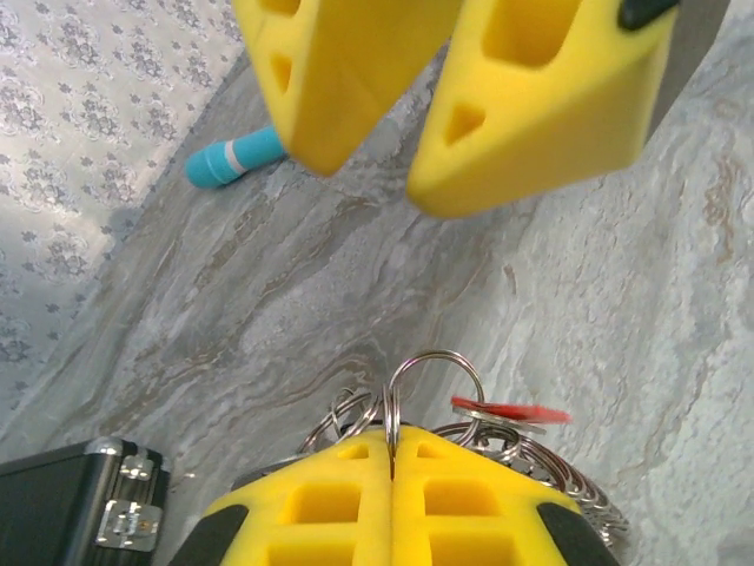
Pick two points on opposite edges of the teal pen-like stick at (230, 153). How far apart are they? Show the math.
Physical size ≈ 3.9 cm
Opposite edges: (225, 141), (241, 174)
Size in pixels = √((241 − 225)² + (174 − 141)²) = 37 px
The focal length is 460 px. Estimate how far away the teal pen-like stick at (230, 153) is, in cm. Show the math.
Distance = focal length × physical size / size in pixels = 460 × 3.9 / 37 = 48.5 cm
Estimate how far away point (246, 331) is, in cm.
38.9
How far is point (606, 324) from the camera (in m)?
0.256
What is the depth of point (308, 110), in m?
0.080
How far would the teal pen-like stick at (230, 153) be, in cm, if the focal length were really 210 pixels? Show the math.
Distance = focal length × physical size / size in pixels = 210 × 3.9 / 37 = 22.1 cm
